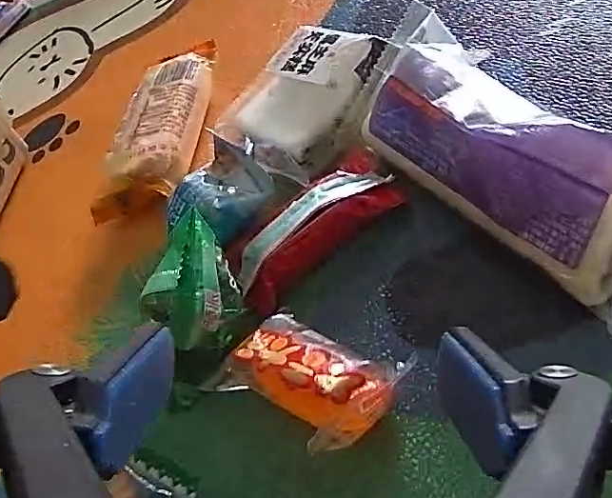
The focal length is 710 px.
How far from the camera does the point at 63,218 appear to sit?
35.4cm

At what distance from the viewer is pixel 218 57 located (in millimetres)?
382

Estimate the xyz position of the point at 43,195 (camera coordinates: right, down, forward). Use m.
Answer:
(-0.146, -0.027, 0.376)

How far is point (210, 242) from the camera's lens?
0.779ft

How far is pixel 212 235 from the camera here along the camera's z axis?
242mm

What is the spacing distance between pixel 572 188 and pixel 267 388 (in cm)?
10.8

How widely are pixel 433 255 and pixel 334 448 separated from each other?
0.07 meters

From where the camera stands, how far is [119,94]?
40.9 centimetres

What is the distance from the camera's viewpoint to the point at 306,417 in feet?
0.68

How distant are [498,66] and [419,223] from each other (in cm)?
8.3

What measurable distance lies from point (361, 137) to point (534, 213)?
91 millimetres

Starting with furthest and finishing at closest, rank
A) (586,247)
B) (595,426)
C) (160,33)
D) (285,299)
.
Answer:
1. (160,33)
2. (285,299)
3. (586,247)
4. (595,426)

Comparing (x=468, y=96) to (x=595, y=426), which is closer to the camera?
(x=595, y=426)

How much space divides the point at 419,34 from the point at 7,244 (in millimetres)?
245

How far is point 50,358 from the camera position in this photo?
29.0 centimetres

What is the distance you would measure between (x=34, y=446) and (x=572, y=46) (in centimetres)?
25.7

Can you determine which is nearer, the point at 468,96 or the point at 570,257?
the point at 570,257

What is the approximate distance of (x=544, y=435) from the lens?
81 millimetres

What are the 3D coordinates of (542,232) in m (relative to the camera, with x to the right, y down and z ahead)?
(0.068, -0.004, 0.197)

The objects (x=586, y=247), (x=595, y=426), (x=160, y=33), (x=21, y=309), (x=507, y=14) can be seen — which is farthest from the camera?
(x=160, y=33)

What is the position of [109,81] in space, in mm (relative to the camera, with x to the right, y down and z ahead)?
(-123, -104, 426)

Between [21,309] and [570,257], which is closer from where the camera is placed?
[570,257]

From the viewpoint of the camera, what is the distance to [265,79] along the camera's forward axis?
0.30 metres
